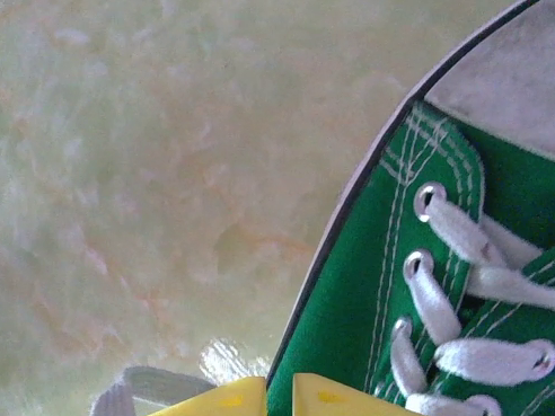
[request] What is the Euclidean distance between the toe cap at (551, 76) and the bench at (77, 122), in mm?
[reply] Straight line: 208 millimetres.
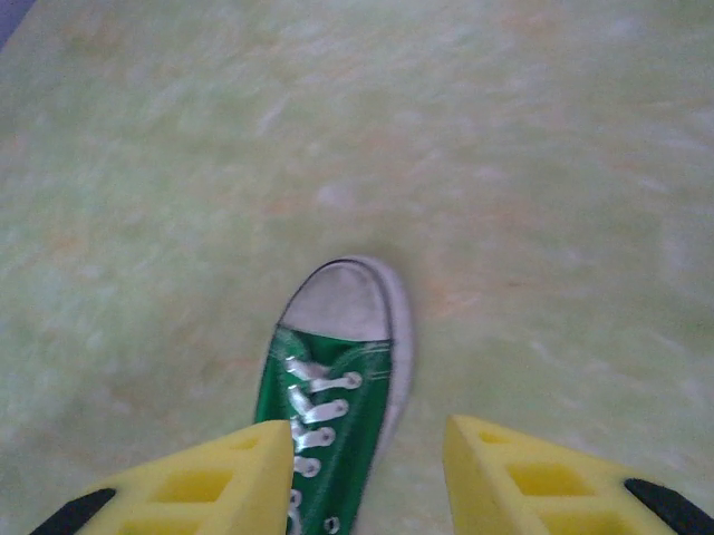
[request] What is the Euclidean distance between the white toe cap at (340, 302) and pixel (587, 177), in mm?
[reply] Straight line: 185 millimetres.
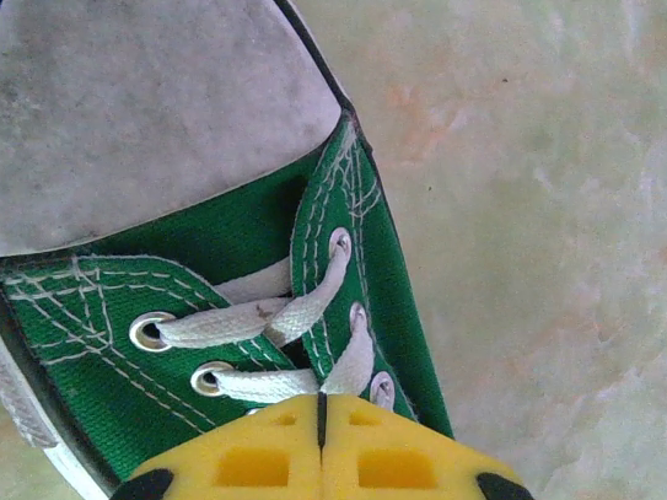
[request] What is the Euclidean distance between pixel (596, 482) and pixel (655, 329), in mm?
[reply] Straight line: 82 millimetres.
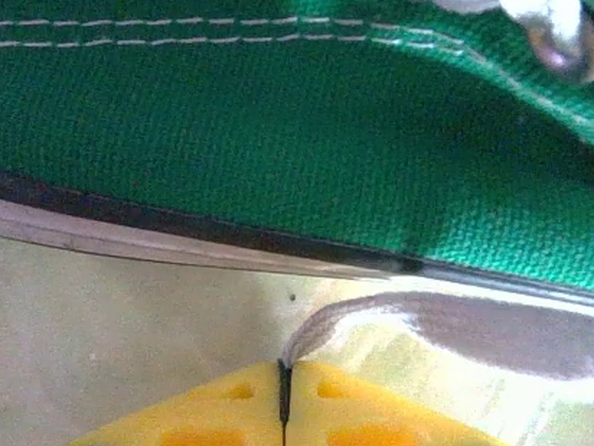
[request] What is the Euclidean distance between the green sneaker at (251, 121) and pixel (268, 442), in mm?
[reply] Straight line: 37 millimetres.
